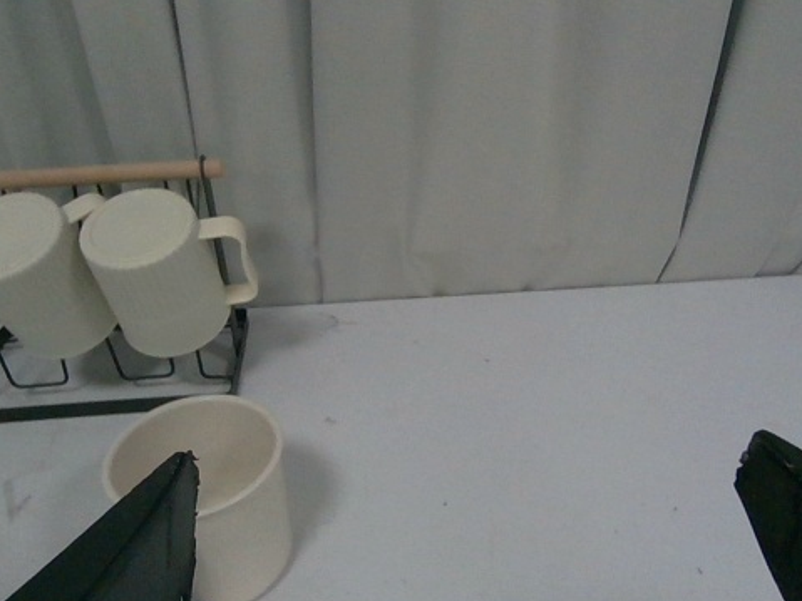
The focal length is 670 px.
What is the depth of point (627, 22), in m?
0.502
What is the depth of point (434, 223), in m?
0.599
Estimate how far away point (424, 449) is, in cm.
47.3
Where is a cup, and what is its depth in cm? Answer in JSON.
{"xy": [231, 439], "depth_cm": 39.9}
